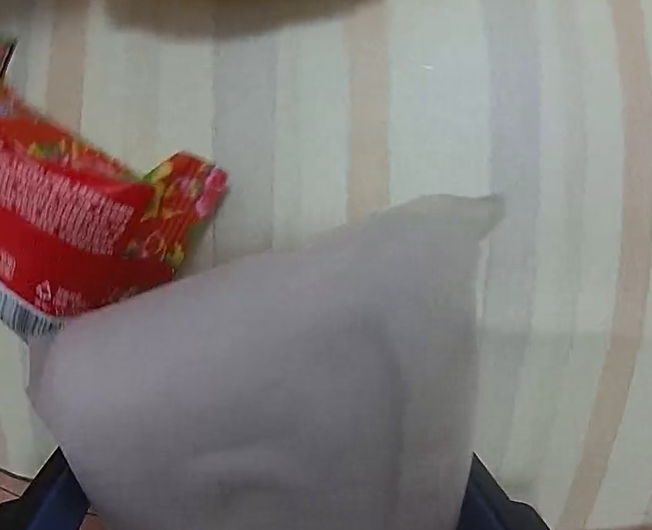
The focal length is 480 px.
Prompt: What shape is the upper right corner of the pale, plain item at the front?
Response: Pointed

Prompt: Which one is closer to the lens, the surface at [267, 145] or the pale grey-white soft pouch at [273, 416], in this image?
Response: The closer one is the pale grey-white soft pouch at [273, 416].

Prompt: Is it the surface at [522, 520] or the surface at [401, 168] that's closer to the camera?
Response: That would be the surface at [522, 520].

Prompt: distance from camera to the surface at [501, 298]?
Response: 13.7 centimetres or so.

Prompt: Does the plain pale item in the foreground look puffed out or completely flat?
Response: It looks puffed out.

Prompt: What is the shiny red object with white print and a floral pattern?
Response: A printed plastic packet

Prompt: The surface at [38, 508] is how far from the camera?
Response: I'd estimate 7.5 centimetres.

